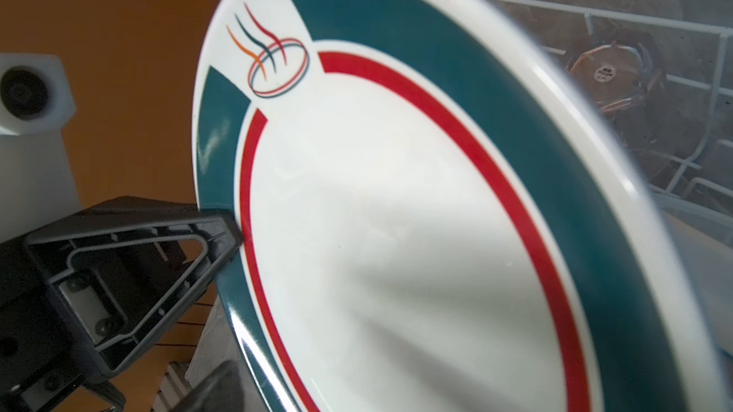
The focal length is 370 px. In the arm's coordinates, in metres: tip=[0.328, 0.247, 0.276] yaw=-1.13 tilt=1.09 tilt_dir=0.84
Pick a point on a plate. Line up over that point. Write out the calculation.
Plate: at (431, 405)
Spot straight below the gripper: (429, 379)
Gap right in the image ~ -0.005 m
Gap up in the image ~ -0.005 m
Image right, in the arm's axes = (cos(yaw), sin(yaw)) = (cos(-1.13), sin(-1.13)) = (0.427, -0.904)
Image up, in the arm's axes = (-sin(yaw), cos(yaw)) = (0.904, 0.427)
Move = gap right * image right + gap up * image up = -0.005 * (0.427, -0.904) + (-0.005) * (0.904, 0.427) = (-0.007, 0.002) m
Goal = tip + move = (0.328, 0.247) + (-0.007, 0.002) = (0.321, 0.249) m
Length of the move = sqrt((-0.007)**2 + 0.002**2) = 0.007 m
Lined up before moving (within 0.02 m)? 0.007 < 0.02, so yes
